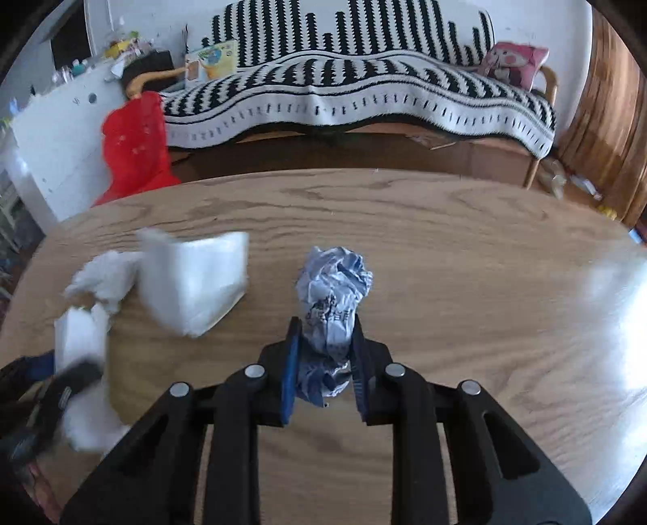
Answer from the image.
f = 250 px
How much farther from the viewer is pixel (500, 201) than pixel (312, 423), in cm? Leave out the unit.
Answer:
8.5
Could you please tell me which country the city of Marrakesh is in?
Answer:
Morocco
Which is nearer to the camera, would you say: the point seen at (465, 283) or pixel (410, 96)?
Answer:
point seen at (465, 283)
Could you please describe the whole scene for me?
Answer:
A black gripper holds a crumpled, shiny bluish-silver piece of material over a round wooden table. Crumpled white pieces that look like paper or tissue lie on the left side of the table. Behind it are a bench or sofa draped with a black-and-white patterned blanket, a couple of cushions and something bright red.
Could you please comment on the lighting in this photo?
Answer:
The scene is brightly lit, with a strong glare on the right side of the table.
Please report the distance between the lens and the crumpled blue-and-white wrapper seen at (331, 307). Give it in cm. Leave out the unit.
Answer:
10.2
Pixel (309, 366) is how far from the camera, in cm? Leave out the unit.
Answer:
9.8
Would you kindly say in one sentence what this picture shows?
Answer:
It shows a black gripper grasping a crumpled shiny item at a wooden table, with a blanket-covered seat in the background.
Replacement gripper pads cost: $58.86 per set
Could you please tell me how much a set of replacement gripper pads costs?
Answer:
$58.86 per set
